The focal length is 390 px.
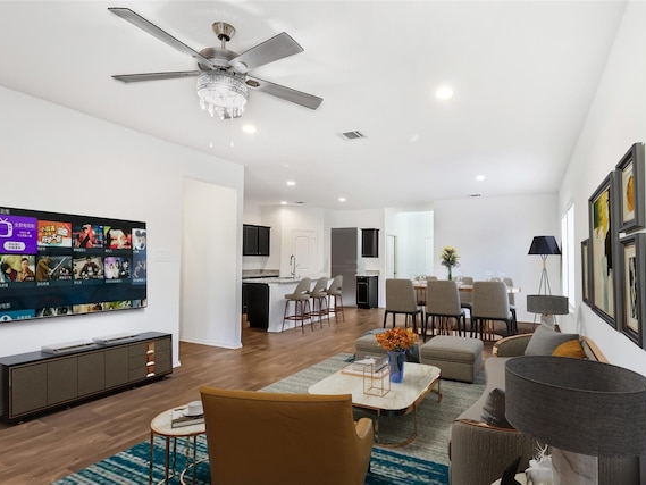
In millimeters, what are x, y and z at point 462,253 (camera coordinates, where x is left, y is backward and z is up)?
(-3159, -8798, -255)

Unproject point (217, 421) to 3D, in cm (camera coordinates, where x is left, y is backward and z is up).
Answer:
(48, -182, -82)

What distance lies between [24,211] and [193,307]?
3.23 m

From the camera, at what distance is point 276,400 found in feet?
5.64

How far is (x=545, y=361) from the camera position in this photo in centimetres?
139

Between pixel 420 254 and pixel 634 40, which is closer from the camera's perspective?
pixel 634 40

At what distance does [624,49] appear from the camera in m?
2.13

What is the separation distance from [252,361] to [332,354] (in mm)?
1122

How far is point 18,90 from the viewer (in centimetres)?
354

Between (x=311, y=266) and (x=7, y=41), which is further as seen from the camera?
(x=311, y=266)

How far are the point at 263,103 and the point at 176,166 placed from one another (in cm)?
198

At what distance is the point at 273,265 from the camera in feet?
35.4

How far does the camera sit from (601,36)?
7.87 feet

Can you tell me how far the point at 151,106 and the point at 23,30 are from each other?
1278mm

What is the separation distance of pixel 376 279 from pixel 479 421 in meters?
8.69

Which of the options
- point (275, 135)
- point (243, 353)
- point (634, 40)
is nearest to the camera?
point (634, 40)

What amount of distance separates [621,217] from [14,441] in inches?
173

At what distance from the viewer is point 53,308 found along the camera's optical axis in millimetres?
3817

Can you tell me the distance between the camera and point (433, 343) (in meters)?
4.63

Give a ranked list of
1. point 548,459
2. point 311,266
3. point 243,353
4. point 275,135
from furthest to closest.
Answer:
point 311,266 → point 243,353 → point 275,135 → point 548,459

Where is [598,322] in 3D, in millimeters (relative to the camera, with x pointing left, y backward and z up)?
(-2042, -2852, -587)

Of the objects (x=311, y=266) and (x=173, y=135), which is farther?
(x=311, y=266)

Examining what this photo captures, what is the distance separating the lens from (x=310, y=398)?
1.70 metres
